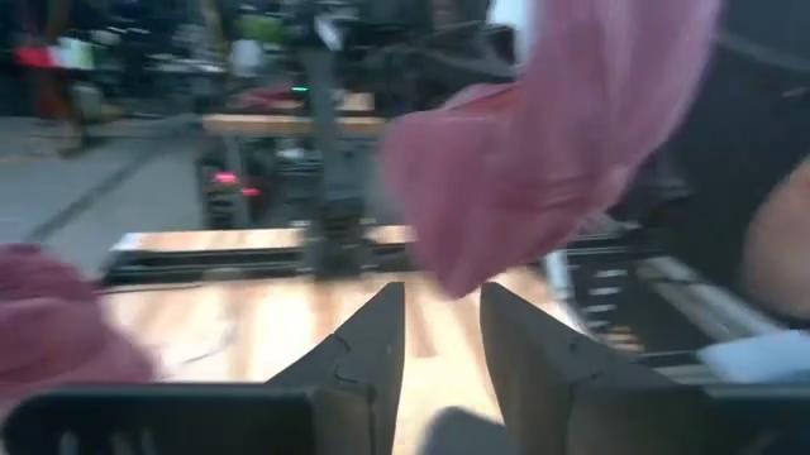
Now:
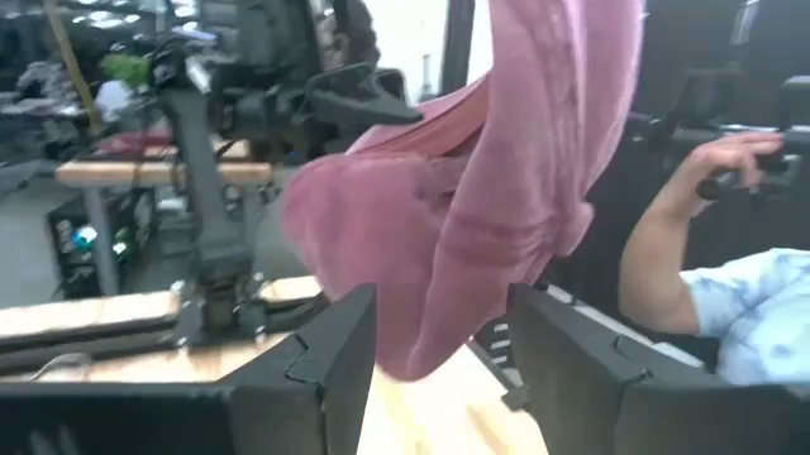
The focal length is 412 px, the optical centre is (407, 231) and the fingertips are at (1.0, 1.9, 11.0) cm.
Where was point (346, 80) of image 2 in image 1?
[455, 39]
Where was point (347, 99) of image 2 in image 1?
[452, 58]
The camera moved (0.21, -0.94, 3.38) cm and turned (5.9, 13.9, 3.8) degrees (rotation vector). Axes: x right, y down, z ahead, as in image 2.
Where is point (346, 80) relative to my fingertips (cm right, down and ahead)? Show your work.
Match in image 1: (455, 39)
Lens distortion: small
Without the rotation = (455, 39) rotated by (-5.9, -13.9, -3.8) degrees = (344, 88)
Parallax in y = 88 - 80 = 8 px, too small to triangulate
Estimated depth: about 28.7 cm
Right of the camera = (x - centre x) * depth / focal length = (346 - 407) * 28.7 / 412 = -4.2 cm
Down from the camera = (y - centre y) * depth / focal length = (80 - 231) * 28.7 / 412 = -10.5 cm
From the fingertips = (right, down, depth) - fingertips = (-4.2, -10.5, 28.7) - (1.0, 1.9, 11.0) = (-5.2, -12.4, 17.7) cm
Between the fingers? no
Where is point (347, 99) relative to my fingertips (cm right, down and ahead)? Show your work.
Match in image 1: (452, 58)
Lens distortion: small
Without the rotation = (452, 58) rotated by (-5.9, -13.9, -3.8) degrees = (342, 106)
Parallax in y = 106 - 99 = 7 px, too small to triangulate
Estimated depth: about 29.0 cm
Right of the camera = (x - centre x) * depth / focal length = (347 - 407) * 29.0 / 412 = -4.2 cm
Down from the camera = (y - centre y) * depth / focal length = (99 - 231) * 29.0 / 412 = -9.3 cm
From the fingertips = (right, down, depth) - fingertips = (-4.2, -9.3, 29.0) - (1.0, 1.9, 11.0) = (-5.2, -11.2, 18.0) cm
Between the fingers? no
